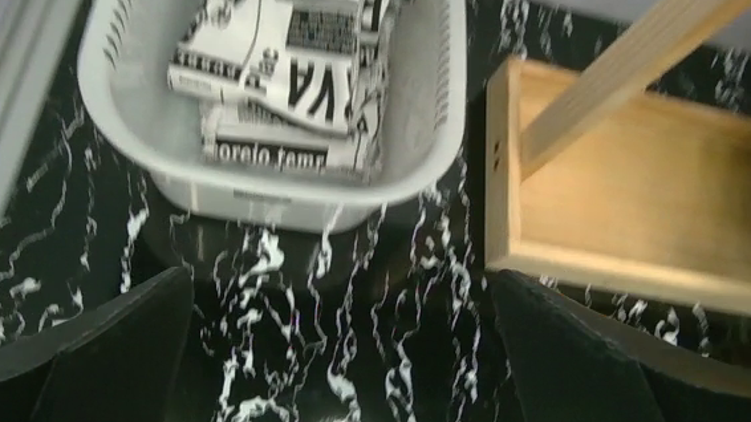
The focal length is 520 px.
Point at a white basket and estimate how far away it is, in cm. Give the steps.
Location: (445, 64)
Edge pixels: (77, 61), (465, 61)
Size in pixels = 465 − 77 = 388 px
Real size ≈ 30.0 cm
Distance from the camera = focal length × real size / size in pixels = 520 × 30.0 / 388 = 40.2 cm
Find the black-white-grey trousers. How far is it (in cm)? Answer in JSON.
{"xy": [287, 37], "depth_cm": 50.7}
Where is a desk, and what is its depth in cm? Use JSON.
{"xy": [365, 354], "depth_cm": 48.1}
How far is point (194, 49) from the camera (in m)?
0.491
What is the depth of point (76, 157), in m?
0.487
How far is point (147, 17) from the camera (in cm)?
45.4
